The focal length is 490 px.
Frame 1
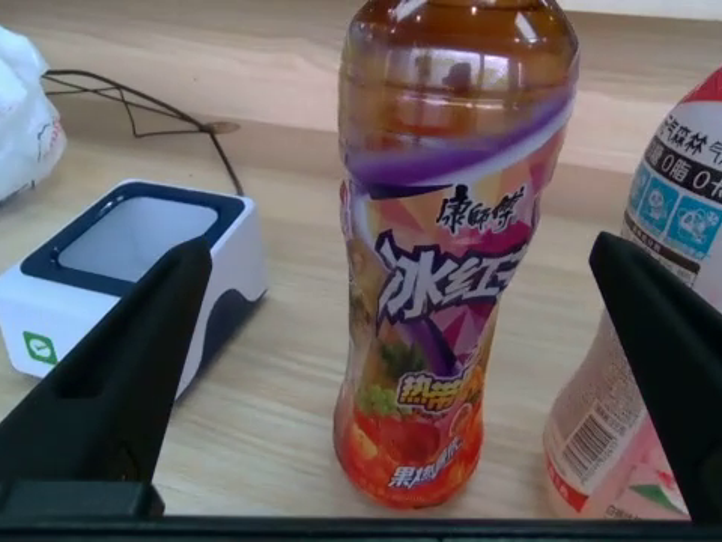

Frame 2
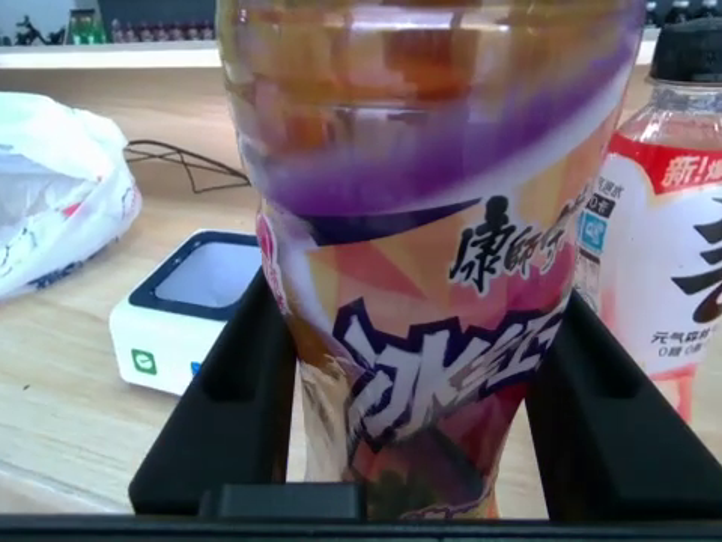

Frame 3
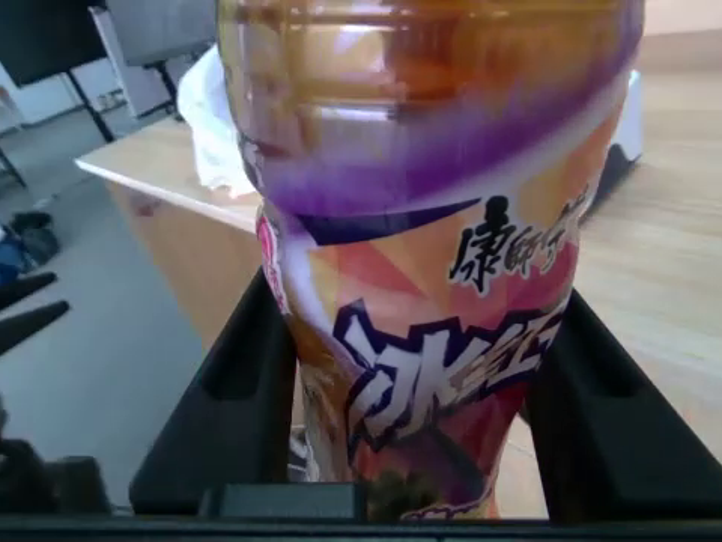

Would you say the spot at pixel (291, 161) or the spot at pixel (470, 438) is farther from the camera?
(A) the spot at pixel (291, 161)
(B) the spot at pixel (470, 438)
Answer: (B)
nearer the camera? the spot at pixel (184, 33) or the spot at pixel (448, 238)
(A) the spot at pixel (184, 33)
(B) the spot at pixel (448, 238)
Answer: (B)
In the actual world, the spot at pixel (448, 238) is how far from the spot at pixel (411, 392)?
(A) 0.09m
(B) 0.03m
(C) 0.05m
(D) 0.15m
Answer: (B)
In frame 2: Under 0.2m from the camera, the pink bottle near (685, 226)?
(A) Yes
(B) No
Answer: (A)
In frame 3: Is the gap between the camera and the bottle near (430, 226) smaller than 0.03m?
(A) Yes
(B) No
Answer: (B)
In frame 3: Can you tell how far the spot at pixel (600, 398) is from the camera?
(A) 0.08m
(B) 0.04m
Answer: (A)
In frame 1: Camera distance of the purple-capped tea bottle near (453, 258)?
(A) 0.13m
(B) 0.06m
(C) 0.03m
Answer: (A)
